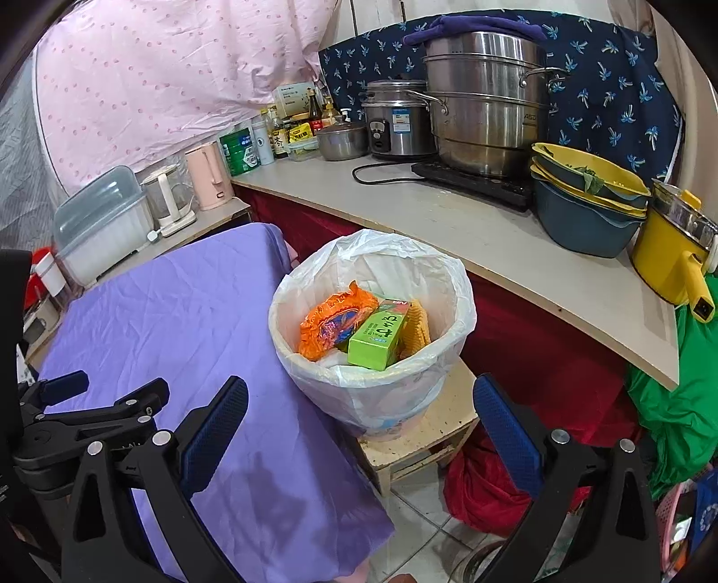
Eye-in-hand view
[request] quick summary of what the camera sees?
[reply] Two black gripper arms face a lined bin with packaging in it, in a home kitchen with cookware on the counter and a cloth-covered table to the left.
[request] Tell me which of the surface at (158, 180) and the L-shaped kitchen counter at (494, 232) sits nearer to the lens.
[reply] The L-shaped kitchen counter at (494, 232).
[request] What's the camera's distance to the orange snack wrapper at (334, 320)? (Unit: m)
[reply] 0.397 m.
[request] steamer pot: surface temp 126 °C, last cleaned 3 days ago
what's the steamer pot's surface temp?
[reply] 126 °C
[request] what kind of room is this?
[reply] a home kitchen
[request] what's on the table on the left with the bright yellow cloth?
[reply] The cloth on the left table is purple, not yellow, and its top is mostly clear.
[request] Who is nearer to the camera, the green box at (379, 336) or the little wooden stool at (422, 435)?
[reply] The green box.
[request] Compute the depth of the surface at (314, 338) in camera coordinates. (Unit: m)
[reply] 0.371 m.
